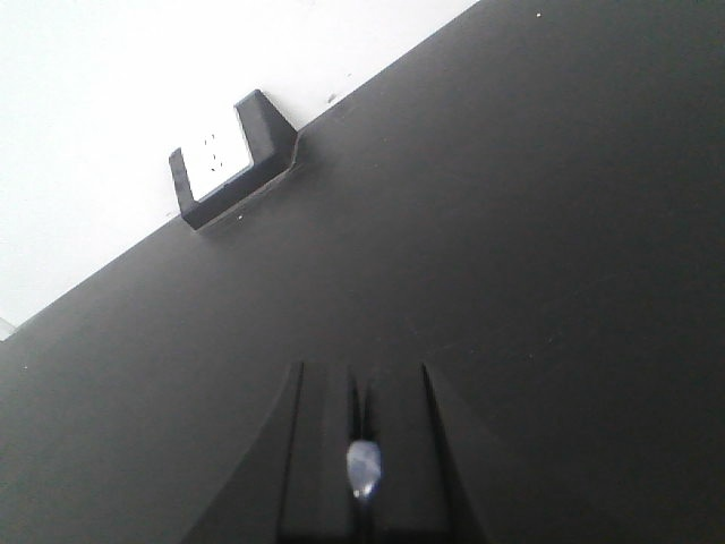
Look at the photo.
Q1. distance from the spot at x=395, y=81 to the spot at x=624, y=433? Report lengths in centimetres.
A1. 43.8

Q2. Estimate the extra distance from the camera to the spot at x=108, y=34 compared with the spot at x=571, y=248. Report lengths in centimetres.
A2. 32.1

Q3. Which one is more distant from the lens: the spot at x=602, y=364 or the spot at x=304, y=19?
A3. spot at x=304, y=19

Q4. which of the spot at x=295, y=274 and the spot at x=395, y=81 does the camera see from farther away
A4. spot at x=395, y=81

